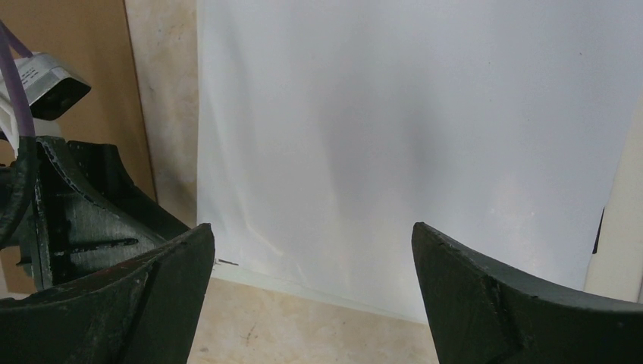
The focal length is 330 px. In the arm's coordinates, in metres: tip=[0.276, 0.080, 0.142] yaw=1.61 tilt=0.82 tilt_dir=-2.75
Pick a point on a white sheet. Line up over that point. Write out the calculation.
White sheet: pixel (400, 113)
Where the gripper would land: (370, 193)
Error right in the picture ≈ 0.022 m
Error up in the picture ≈ 0.063 m
Picture right, in the arm's axes = (cos(yaw), sin(yaw)) = (cos(1.61), sin(1.61)) = (-0.039, 0.999)
Picture up, in the arm's axes = (-sin(yaw), cos(yaw)) = (-0.999, -0.039)
Move = error right × picture right + error up × picture up = 0.022 × (-0.039, 0.999) + 0.063 × (-0.999, -0.039) = (-0.064, 0.020) m
Target = tip + move = (0.276, 0.080) + (-0.064, 0.020) = (0.212, 0.100) m
Distance to move = √((-0.064)² + 0.020²) = 0.067 m
Already lined up (within 0.02 m)? 0.067 ≥ 0.02, so no
